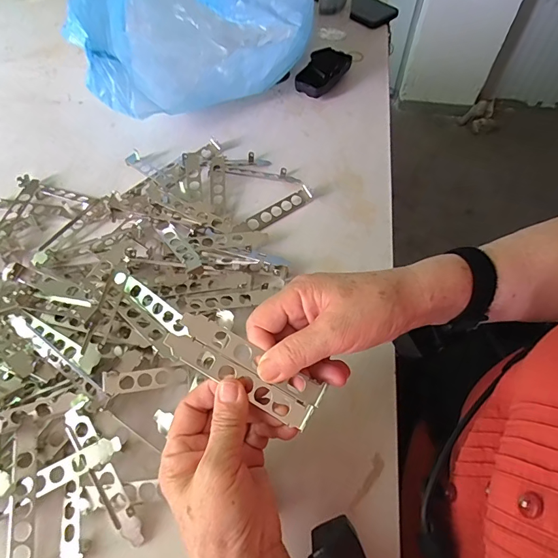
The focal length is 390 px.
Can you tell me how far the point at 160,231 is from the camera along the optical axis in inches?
18.15

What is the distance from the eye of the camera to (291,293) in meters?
0.292

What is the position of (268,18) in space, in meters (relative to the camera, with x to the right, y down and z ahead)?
(-0.013, -0.322, 0.486)

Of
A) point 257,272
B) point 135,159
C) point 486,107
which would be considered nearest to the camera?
point 257,272

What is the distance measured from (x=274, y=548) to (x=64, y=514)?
0.577ft

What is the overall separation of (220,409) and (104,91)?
1.353ft

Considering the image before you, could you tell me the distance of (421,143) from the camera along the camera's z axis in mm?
1527

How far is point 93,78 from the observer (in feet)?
1.515

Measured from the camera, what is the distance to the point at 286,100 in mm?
604

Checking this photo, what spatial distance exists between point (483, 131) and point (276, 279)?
1.483 m

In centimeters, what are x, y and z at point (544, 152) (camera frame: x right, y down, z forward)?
(100.1, -47.7, 148.0)

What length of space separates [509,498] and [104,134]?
23.86 inches

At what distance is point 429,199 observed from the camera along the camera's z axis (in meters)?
1.356

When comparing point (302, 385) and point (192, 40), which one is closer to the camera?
point (302, 385)

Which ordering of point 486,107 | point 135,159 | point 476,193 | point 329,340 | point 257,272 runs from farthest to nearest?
point 486,107 → point 476,193 → point 135,159 → point 257,272 → point 329,340

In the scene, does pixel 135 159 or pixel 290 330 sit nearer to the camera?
pixel 290 330

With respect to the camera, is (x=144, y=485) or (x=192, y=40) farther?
(x=192, y=40)

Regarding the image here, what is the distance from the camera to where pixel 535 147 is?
1497 mm

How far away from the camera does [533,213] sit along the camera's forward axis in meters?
1.276

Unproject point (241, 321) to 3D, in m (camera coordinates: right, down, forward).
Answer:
(-0.038, 0.043, 0.402)

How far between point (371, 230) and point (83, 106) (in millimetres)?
468

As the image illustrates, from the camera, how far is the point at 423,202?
1358 millimetres

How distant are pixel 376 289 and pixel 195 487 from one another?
0.577 ft
